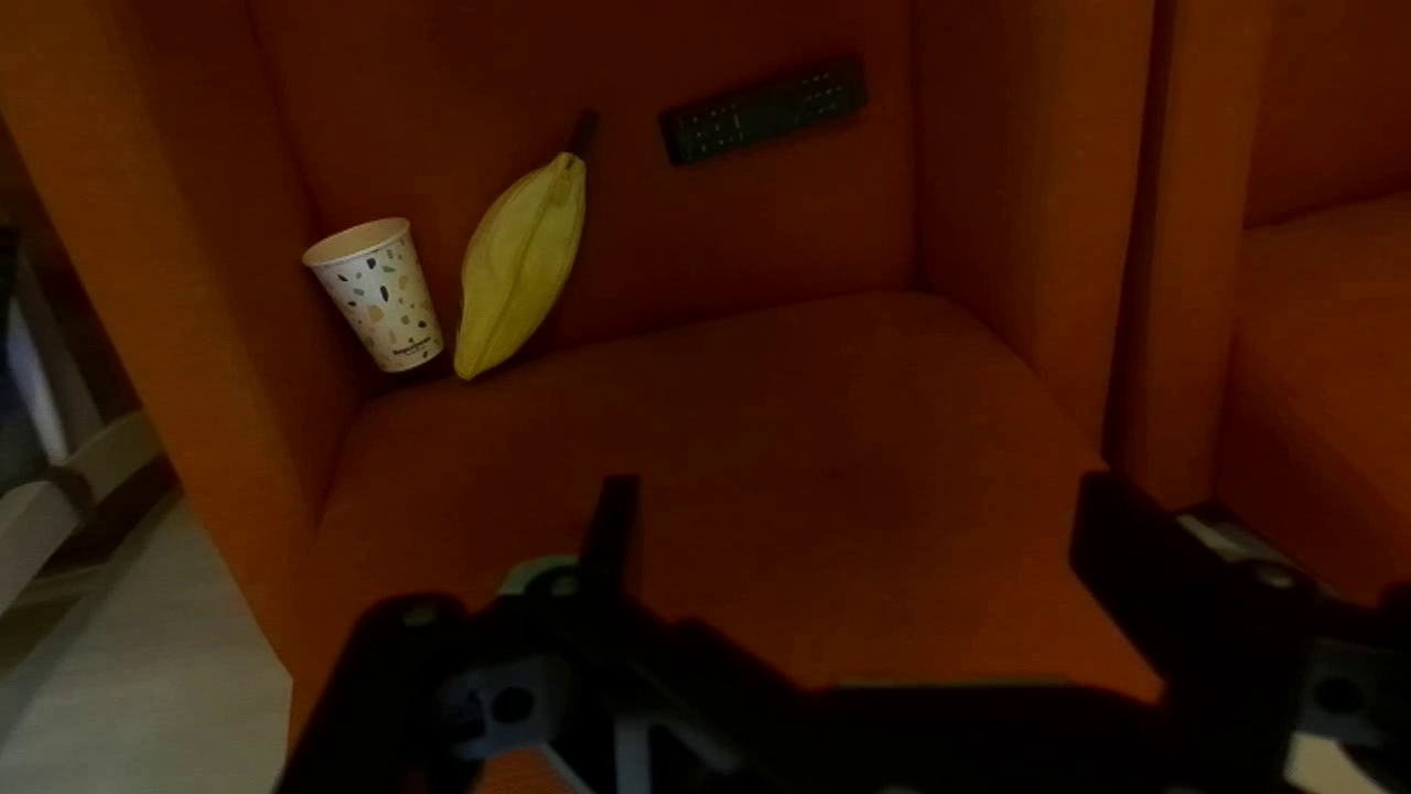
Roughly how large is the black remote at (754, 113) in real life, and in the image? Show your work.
True size ~ 18.3 cm
Edge pixels: (666, 141), (864, 80)
Size in the image = sqrt((864 - 666)**2 + (141 - 80)**2) = 207 px
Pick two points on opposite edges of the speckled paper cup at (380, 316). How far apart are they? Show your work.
True size ~ 12.7 cm
Edge pixels: (351, 227), (399, 371)
Size in the image = sqrt((399 - 351)**2 + (371 - 227)**2) = 152 px
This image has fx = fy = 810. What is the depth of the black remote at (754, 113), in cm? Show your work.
Distance = focal length * true size / size in the image = 810 * 18.3 / 207 = 71.6 cm
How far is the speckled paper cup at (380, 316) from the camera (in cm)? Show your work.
Distance = focal length * true size / size in the image = 810 * 12.7 / 152 = 67.7 cm
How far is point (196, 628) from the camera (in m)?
0.787
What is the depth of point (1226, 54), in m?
0.569
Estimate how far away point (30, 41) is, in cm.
44.9
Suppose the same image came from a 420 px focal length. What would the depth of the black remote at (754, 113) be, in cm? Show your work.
Distance = focal length * true size / size in the image = 420 * 18.3 / 207 = 37.1 cm
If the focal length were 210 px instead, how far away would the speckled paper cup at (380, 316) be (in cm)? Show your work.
Distance = focal length * true size / size in the image = 210 * 12.7 / 152 = 17.5 cm
